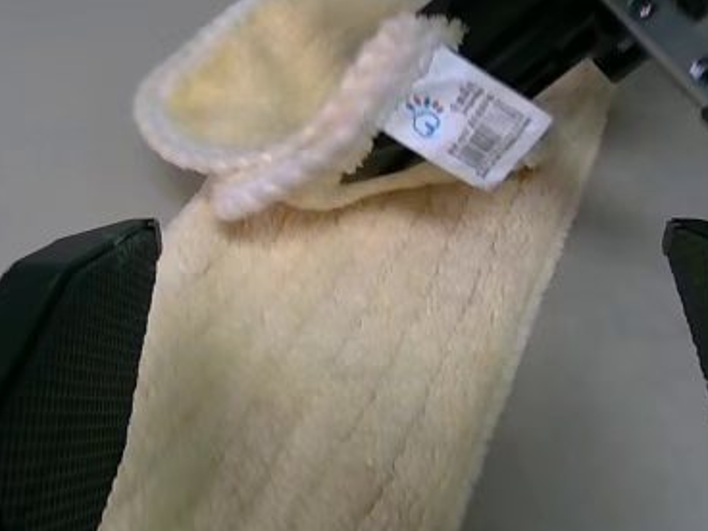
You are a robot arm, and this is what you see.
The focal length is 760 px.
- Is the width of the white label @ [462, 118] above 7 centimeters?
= nope
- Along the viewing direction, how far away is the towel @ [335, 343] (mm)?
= 196
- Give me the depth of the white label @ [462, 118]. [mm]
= 192
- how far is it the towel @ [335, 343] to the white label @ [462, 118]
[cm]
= 6.6
